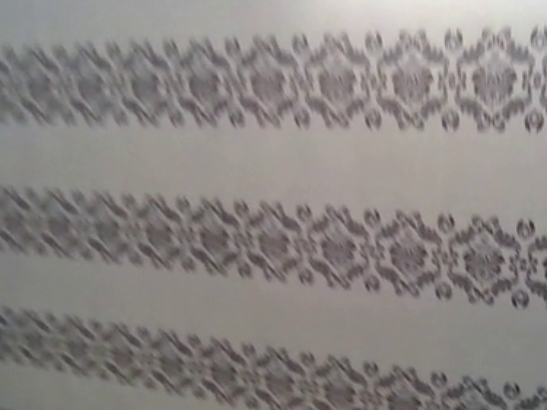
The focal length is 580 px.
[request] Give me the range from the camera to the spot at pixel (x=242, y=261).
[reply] 52.2 centimetres
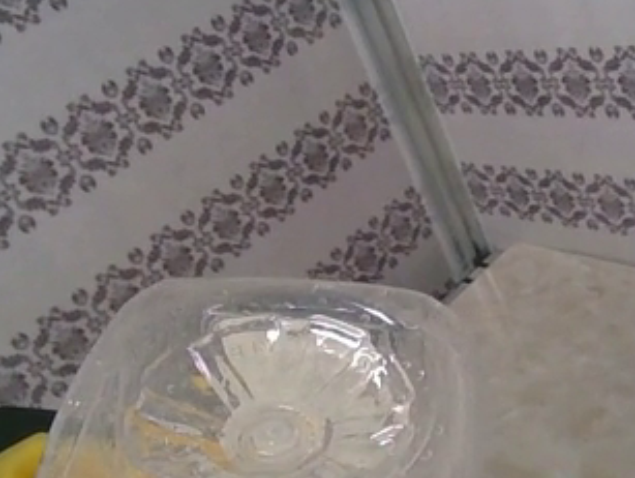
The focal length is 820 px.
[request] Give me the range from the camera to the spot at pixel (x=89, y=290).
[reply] 72.5 centimetres
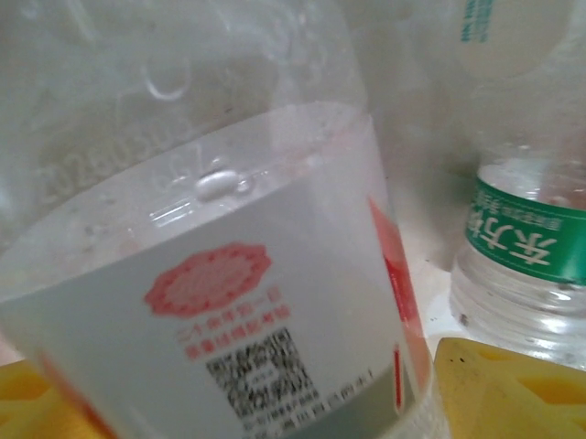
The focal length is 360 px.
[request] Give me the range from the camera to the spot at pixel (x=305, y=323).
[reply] 6.2 centimetres
